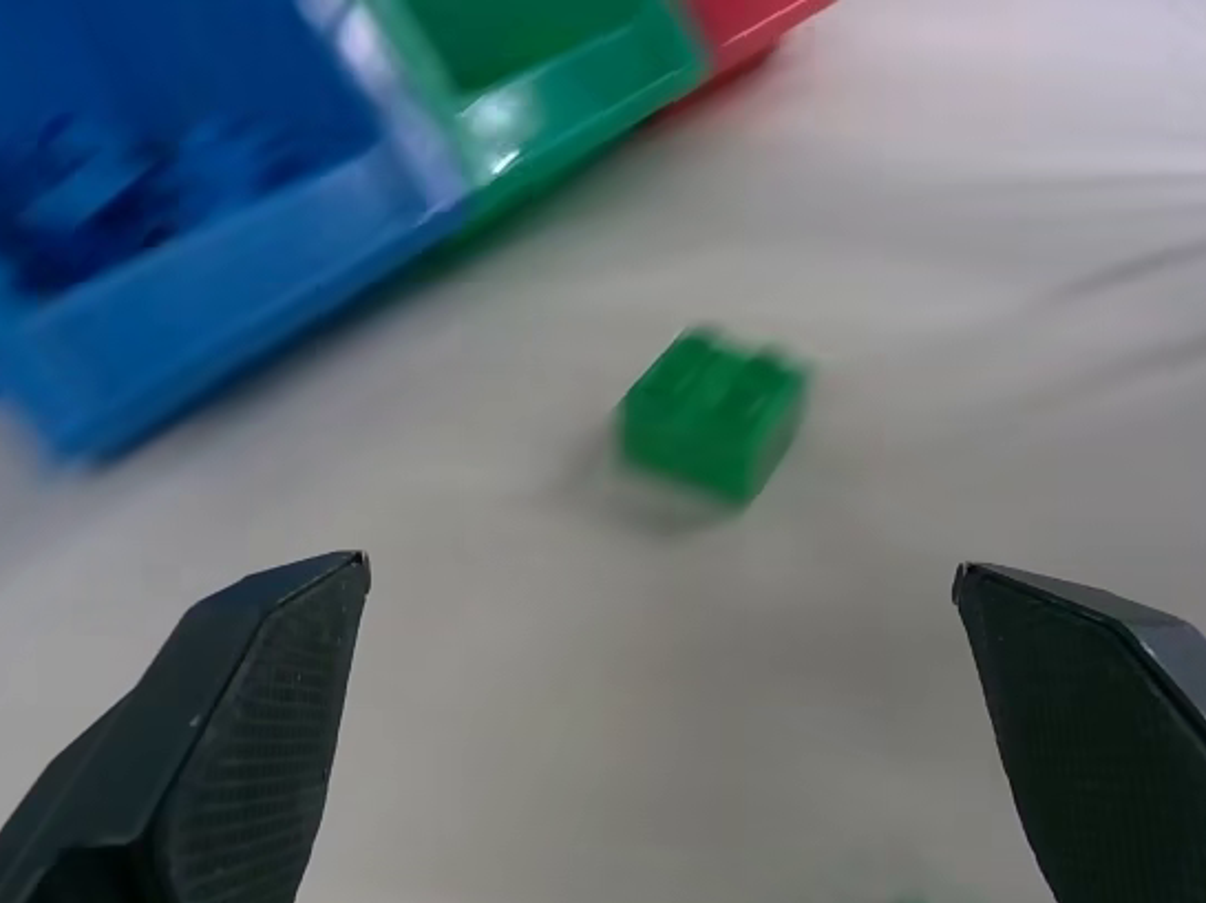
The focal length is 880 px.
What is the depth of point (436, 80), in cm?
23.1
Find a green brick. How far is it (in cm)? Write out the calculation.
Location: (714, 413)
Edge pixels: (637, 383), (792, 441)
Apparent size = √((792 − 637)² + (441 − 383)²) = 165 px
Real size ≈ 3.7 cm
Distance = focal length × real size ÷ apparent size = 880 × 3.7 ÷ 165 = 19.7 cm
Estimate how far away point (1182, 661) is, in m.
0.070
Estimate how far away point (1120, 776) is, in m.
0.071
